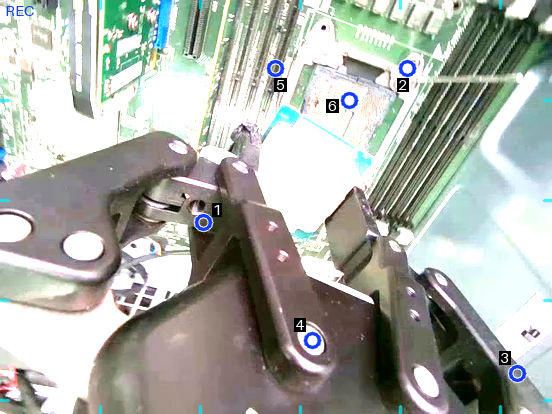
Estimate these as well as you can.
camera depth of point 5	20.5 cm.
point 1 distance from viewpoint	11.0 cm.
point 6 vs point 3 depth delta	12.2 cm.
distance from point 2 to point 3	16.8 cm.
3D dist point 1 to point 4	5.9 cm.
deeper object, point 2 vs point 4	Point 2.
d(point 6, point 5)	5.0 cm.
